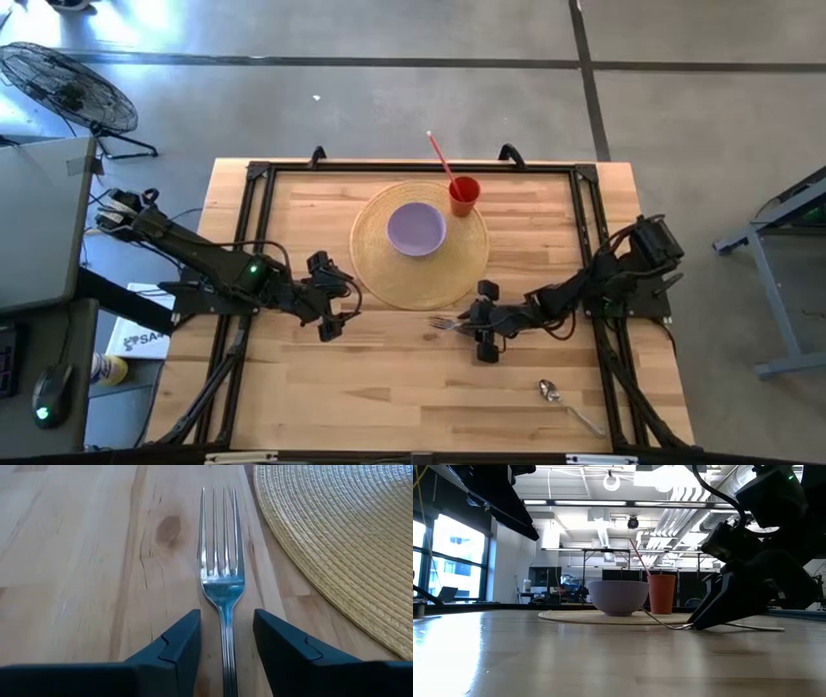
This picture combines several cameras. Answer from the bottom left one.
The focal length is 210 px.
(1) If I'm looking through this camera, how far away is the silver fork at (223, 586)? Use inches.
Solution: 4.6 in
(2) Depth difference? point (258, 503) vs. point (345, 655). Use inches.
Solution: 3.7 in
(3) In terms of distance from the camera, by what margin does point (180, 572) exceed point (219, 641)? Use inches.
Solution: 0.8 in
(4) I need to know: is point (161, 645) over 1.2 in from the camera? True or false?
Solution: true
